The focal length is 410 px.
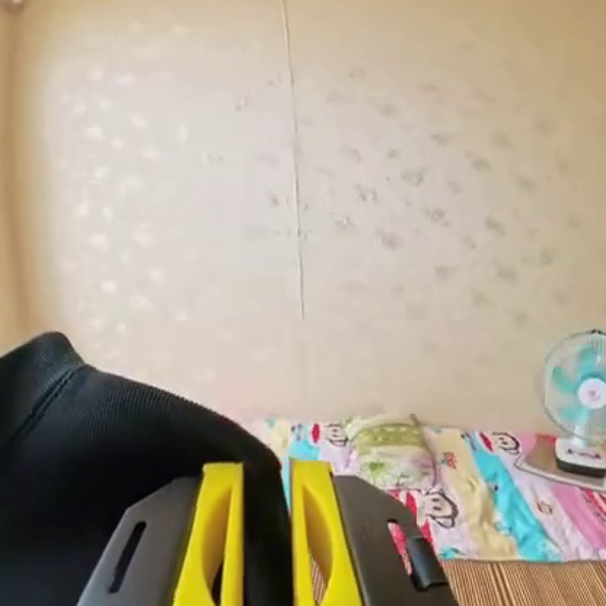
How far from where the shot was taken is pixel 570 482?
1.128 meters

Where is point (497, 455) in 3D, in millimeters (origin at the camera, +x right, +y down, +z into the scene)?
(714, 490, 1328)

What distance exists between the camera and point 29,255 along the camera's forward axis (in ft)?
5.590

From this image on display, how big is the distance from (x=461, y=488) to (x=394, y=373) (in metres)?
0.531

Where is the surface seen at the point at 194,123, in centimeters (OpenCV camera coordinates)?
(-39.0, -72.4, 157.7)

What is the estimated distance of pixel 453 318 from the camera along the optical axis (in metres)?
1.513

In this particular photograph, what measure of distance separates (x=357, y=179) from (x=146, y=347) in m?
1.057

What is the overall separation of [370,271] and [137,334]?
967 mm

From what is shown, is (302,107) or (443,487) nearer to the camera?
(443,487)

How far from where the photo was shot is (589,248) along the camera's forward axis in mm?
1427

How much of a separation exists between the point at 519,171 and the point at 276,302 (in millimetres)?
1035

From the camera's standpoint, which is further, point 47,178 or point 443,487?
point 47,178

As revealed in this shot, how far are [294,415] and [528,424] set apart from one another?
955 mm

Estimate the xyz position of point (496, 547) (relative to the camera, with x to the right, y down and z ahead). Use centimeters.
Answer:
(51.1, 56.3, 84.7)

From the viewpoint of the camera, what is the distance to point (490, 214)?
1.474 meters

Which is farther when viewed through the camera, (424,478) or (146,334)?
(146,334)

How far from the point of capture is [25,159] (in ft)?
5.511

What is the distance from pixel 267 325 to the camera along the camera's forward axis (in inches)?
63.11

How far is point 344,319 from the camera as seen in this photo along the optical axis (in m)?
1.568

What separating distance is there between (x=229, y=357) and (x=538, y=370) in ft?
3.993

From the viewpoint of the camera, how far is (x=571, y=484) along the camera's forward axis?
1119 mm
